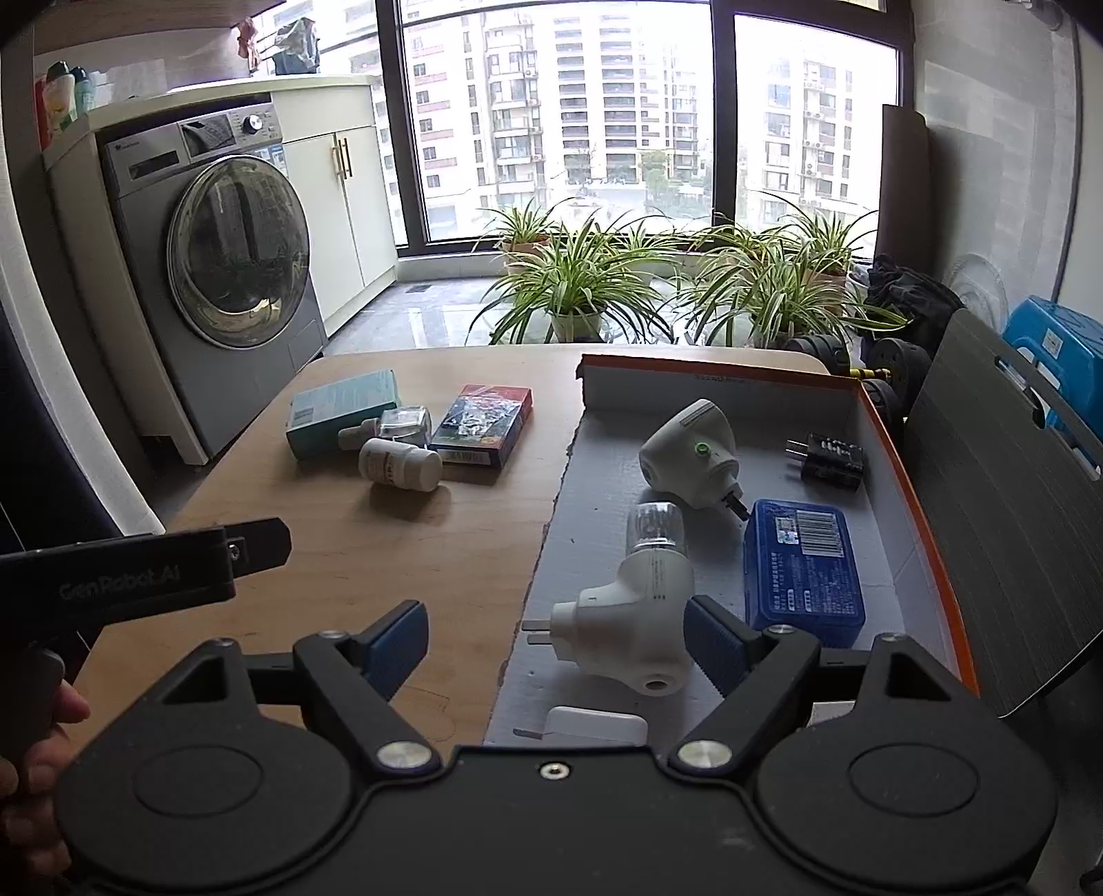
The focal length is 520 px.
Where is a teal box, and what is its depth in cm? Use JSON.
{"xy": [346, 402], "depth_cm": 40.5}
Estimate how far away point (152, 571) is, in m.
0.10
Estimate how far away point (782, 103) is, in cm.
129.0
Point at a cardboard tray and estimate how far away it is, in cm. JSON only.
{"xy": [629, 396], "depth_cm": 40.2}
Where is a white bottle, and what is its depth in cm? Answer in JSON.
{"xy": [400, 464], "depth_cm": 34.1}
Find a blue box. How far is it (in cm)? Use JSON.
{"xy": [798, 555], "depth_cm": 24.5}
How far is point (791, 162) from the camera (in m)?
1.43
